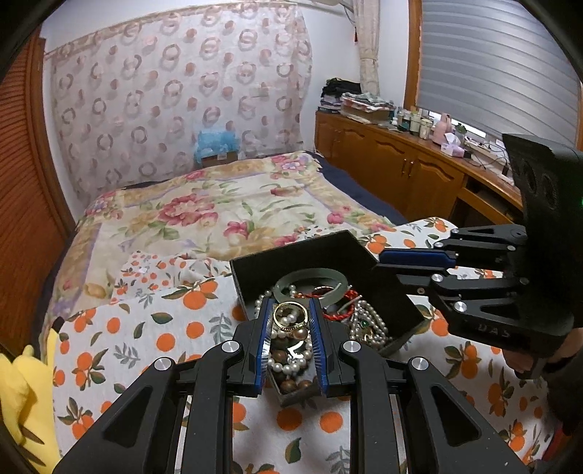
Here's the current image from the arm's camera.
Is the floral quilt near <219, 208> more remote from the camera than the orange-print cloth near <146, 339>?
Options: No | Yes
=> Yes
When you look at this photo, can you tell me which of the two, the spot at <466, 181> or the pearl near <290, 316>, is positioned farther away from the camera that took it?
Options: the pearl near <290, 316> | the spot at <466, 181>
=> the spot at <466, 181>
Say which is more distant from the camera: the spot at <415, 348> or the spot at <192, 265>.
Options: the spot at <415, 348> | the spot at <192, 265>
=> the spot at <192, 265>
